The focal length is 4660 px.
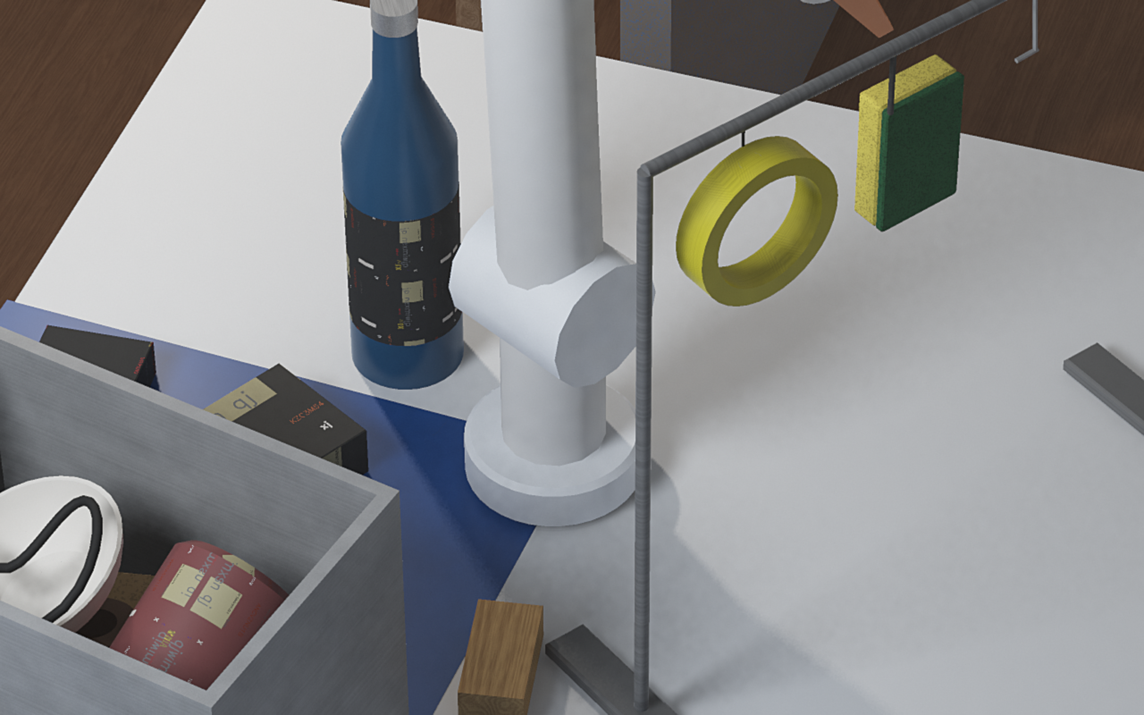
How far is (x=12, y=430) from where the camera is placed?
2.884 m

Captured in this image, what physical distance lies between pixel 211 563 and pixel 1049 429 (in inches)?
25.19

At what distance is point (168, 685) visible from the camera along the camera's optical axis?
2621 mm

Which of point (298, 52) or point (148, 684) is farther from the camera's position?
point (298, 52)

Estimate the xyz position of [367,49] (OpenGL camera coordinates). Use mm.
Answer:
(-148, 224, -3384)

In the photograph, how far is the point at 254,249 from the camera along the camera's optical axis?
3224 mm

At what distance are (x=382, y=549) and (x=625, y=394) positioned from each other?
40.9 cm

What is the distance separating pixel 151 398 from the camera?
2.794 metres

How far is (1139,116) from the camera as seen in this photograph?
4755mm

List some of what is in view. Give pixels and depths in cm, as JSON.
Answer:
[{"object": "block", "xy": [500, 659], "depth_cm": 290.0}, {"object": "sponge", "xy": [909, 143], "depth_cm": 273.3}]

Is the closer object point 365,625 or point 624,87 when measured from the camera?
point 365,625

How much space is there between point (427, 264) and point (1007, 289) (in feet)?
1.371

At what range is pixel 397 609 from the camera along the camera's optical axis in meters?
2.794

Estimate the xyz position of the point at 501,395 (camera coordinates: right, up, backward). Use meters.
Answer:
(-0.045, -0.025, -3.012)

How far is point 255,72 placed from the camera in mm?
3365

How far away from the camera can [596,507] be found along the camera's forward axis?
301.6 centimetres

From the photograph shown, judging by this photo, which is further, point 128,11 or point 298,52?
point 128,11

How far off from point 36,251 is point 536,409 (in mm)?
1713
